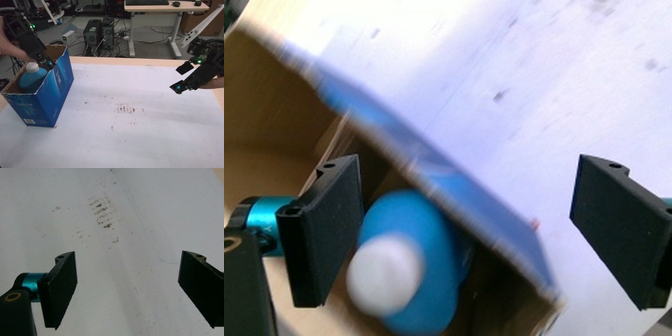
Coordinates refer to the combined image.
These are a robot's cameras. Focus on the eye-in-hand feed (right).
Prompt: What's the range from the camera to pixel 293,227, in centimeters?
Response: 6.8 centimeters

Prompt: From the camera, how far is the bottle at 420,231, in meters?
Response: 0.155 meters

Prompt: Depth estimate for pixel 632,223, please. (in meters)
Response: 0.080 meters

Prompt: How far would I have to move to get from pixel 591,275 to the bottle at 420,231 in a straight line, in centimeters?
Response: 22.6 centimeters

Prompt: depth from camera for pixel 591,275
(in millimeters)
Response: 302 millimeters

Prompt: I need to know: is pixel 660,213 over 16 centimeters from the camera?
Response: no

